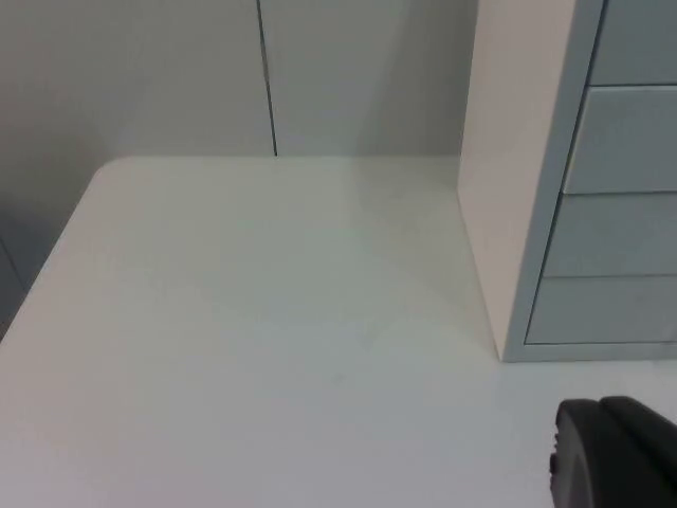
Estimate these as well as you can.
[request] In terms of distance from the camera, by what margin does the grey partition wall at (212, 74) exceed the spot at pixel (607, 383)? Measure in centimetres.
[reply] ~20.2 centimeters.
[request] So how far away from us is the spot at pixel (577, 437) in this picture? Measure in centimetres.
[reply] ~10.3 centimeters.
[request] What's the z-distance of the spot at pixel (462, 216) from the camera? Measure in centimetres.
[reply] ~70.0 centimeters.
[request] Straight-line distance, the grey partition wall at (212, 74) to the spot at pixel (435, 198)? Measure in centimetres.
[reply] ~28.6 centimeters.
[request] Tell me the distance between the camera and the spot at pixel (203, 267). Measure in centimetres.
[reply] ~64.4 centimeters.
